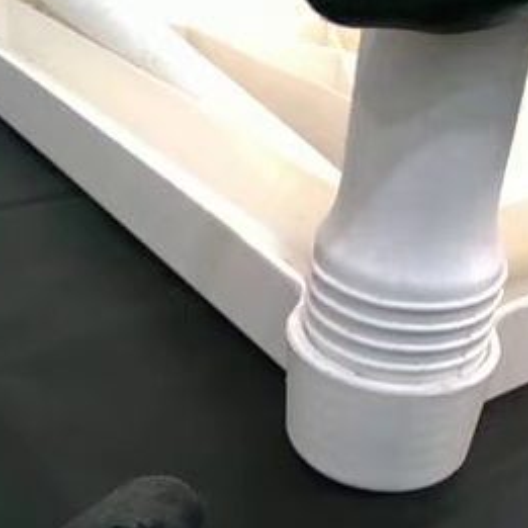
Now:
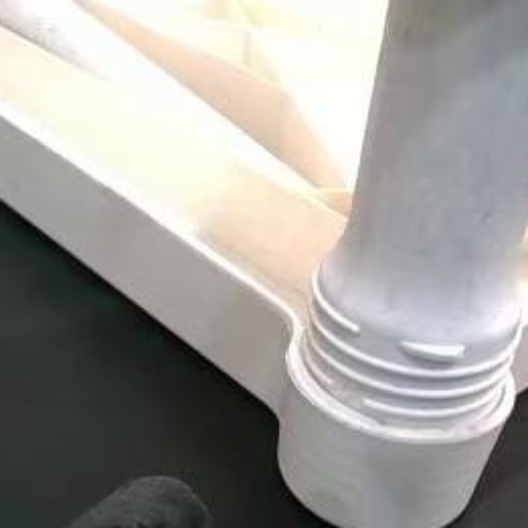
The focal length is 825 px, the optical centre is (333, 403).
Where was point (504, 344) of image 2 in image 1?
moved
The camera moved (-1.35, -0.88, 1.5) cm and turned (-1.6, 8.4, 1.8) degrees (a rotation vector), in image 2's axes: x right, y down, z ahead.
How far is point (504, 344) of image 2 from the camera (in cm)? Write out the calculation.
Same point in image 1: it moved, so can't triangulate
Depth ~ 17.3 cm
